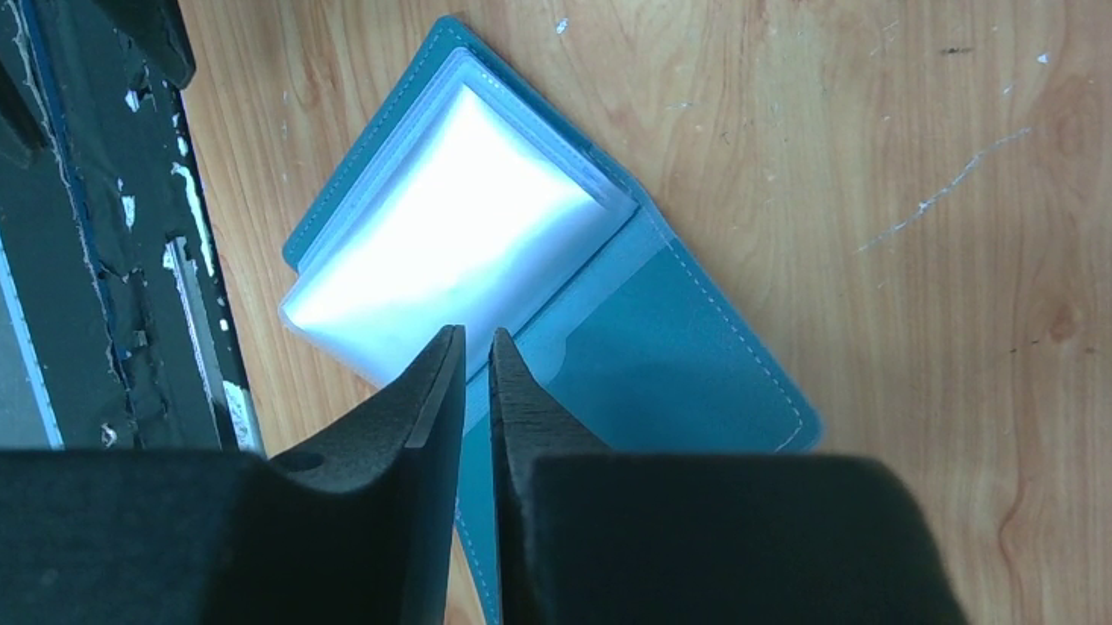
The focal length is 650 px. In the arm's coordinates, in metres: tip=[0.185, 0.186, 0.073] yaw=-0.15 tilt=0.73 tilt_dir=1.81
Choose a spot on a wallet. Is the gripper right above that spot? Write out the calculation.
Wallet: pixel (480, 226)
Where the gripper would land: (528, 295)
Offset right in the image ≈ -0.013 m
Offset up in the image ≈ 0.020 m
Image right, in the arm's axes = (cos(yaw), sin(yaw)) = (cos(-0.15), sin(-0.15)) = (0.989, -0.149)
Image up, in the arm's axes = (-sin(yaw), cos(yaw)) = (0.149, 0.989)
Move = offset right × image right + offset up × image up = -0.013 × (0.989, -0.149) + 0.020 × (0.149, 0.989) = (-0.010, 0.022) m
Goal = tip + move = (0.185, 0.186) + (-0.010, 0.022) = (0.175, 0.208) m
Length of the move = √((-0.010)² + 0.022²) = 0.024 m
Lined up (within 0.02 m)? 0.024 ≥ 0.02, so no
